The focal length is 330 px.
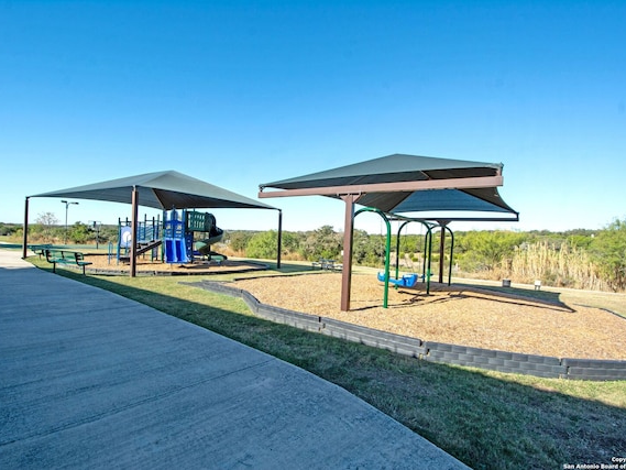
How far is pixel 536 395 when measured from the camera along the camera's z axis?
349cm

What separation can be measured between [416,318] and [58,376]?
5.49 m

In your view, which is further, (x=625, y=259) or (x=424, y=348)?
(x=625, y=259)

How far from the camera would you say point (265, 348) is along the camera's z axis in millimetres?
4424

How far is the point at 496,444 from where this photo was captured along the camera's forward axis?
254 centimetres

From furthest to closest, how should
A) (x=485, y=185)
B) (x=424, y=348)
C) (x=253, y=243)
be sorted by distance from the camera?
1. (x=253, y=243)
2. (x=485, y=185)
3. (x=424, y=348)

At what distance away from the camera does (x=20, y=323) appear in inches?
193

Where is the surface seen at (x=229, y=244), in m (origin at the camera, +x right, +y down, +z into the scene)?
(-7.17, 0.85, 28.30)

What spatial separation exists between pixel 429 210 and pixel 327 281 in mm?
4362

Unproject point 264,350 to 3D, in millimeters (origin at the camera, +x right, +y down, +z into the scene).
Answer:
(-635, 1513, 4335)

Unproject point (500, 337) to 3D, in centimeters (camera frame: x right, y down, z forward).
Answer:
(297, 162, 533)

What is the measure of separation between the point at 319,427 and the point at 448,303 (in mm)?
6644

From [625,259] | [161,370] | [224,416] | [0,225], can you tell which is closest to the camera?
[224,416]

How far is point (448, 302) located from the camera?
8.43 m

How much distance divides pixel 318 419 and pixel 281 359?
1.47 m

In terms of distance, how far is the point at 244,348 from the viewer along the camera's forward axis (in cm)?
425

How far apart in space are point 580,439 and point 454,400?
3.06 ft

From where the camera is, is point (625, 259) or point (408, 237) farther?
point (408, 237)

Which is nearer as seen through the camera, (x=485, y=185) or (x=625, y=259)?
(x=485, y=185)

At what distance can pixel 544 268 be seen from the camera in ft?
49.8

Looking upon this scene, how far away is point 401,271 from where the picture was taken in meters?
17.7

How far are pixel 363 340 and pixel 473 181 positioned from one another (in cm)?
322

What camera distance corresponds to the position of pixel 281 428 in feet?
8.09
